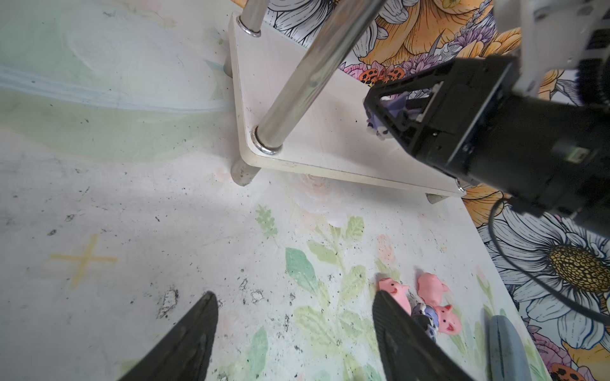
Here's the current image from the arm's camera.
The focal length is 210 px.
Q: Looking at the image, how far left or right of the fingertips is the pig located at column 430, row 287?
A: right 0.201 metres
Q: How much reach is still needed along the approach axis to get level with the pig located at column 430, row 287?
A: about 0.155 metres
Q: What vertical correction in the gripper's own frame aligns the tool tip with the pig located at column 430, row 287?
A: down 0.184 metres
